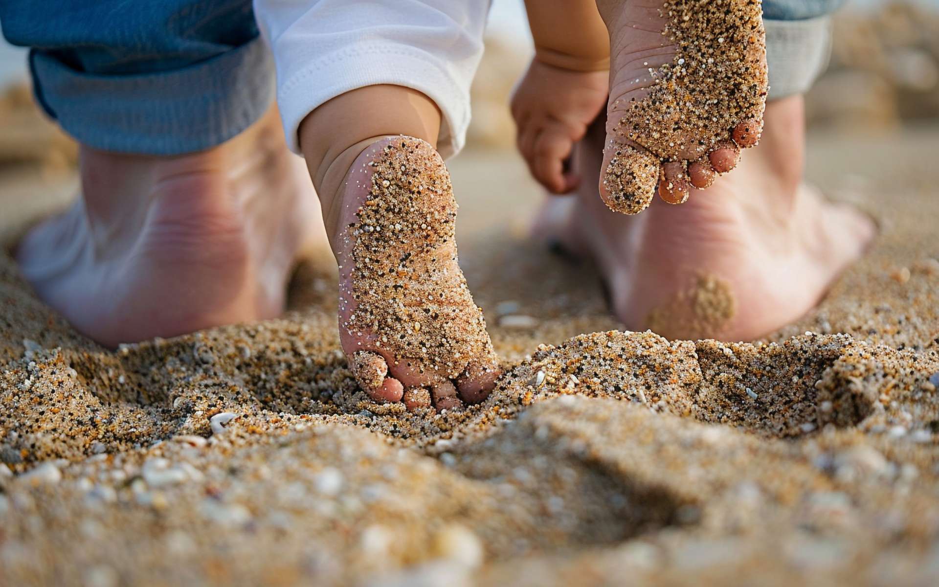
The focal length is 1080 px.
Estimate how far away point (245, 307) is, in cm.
53.6
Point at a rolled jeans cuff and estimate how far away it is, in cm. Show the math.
Location: (158, 101)
Edges: (43, 107), (272, 96)
Span in pixels = sqrt((272 - 43)**2 + (107 - 96)**2) = 229 px
Real span ~ 11.5 cm
Distance = focal length * real span / span in pixels = 1080 * 11.5 / 229 = 54.2 cm
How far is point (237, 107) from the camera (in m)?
0.551
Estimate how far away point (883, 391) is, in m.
0.388
